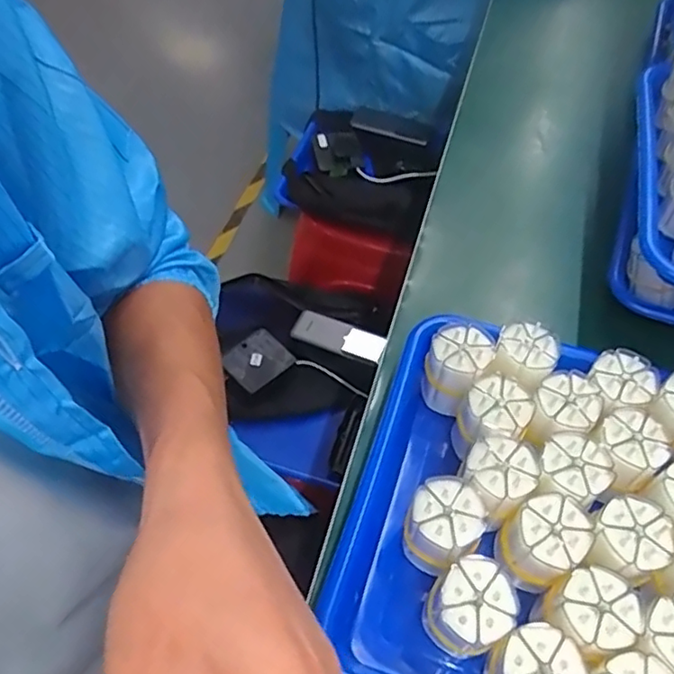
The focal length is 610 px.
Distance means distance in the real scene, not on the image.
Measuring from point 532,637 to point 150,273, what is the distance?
0.29 m

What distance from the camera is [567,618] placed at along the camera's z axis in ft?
0.95

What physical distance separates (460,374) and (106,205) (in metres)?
0.22

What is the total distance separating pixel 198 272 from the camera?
408 mm

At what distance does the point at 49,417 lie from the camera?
0.825ft

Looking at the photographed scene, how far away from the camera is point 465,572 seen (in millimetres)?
297

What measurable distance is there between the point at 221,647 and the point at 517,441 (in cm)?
20.4

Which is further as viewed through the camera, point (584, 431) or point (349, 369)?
point (349, 369)

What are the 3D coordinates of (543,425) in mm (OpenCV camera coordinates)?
(119, 51, 349)

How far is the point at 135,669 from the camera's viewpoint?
0.622ft

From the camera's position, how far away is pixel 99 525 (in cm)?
34.1

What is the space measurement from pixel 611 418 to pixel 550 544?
3.49 inches

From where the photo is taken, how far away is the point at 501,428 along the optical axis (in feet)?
1.13

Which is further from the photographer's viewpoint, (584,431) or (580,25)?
(580,25)

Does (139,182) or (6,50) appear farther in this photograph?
(139,182)

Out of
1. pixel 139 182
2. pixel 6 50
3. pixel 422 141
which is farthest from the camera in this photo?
pixel 422 141

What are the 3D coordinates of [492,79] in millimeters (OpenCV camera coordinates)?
(297, -491, 1155)

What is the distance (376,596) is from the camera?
357mm

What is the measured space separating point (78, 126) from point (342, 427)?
20.90 inches

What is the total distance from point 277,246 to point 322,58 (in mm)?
543

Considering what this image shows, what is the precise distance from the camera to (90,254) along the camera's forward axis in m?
0.30

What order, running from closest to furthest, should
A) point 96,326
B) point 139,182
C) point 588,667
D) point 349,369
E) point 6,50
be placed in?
point 6,50 < point 588,667 < point 96,326 < point 139,182 < point 349,369

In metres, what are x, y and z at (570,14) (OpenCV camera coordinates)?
(0.377, -0.519, 0.976)
